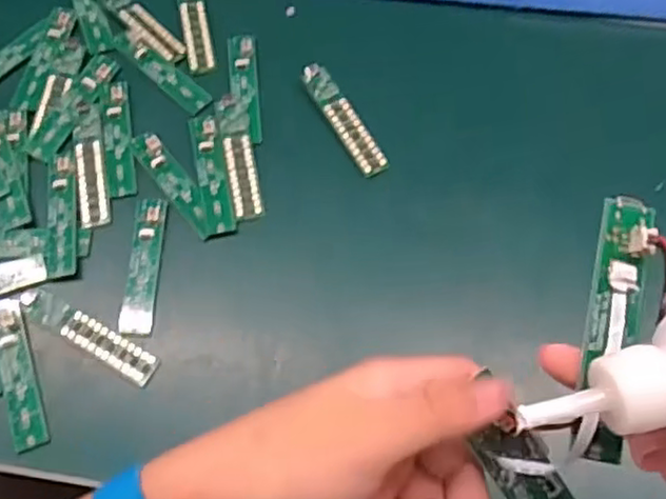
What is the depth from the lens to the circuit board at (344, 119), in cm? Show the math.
Opposite edges: (306, 65), (379, 172)
True size across the view ~ 8.2 cm
Apparent size = sqrt((379 - 306)**2 + (172 - 65)**2) = 130 px
Focal length ~ 710 px
Distance from the camera = focal length * true size / apparent size = 710 * 8.2 / 130 = 44.8 cm
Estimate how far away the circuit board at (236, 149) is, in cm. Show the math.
Opposite edges: (228, 94), (249, 220)
True size across the view ~ 7.9 cm
Apparent size = sqrt((249 - 228)**2 + (220 - 94)**2) = 128 px
Distance from the camera = focal length * true size / apparent size = 710 * 7.9 / 128 = 43.8 cm
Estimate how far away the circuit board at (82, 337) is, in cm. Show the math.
Opposite edges: (20, 294), (153, 374)
True size across the view ~ 8.5 cm
Apparent size = sqrt((153 - 20)**2 + (374 - 294)**2) = 155 px
Distance from the camera = focal length * true size / apparent size = 710 * 8.5 / 155 = 38.9 cm
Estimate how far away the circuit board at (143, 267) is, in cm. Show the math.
Opposite edges: (151, 198), (133, 335)
True size across the view ~ 8.0 cm
Apparent size = sqrt((151 - 133)**2 + (335 - 198)**2) = 138 px
Distance from the camera = focal length * true size / apparent size = 710 * 8.0 / 138 = 41.2 cm
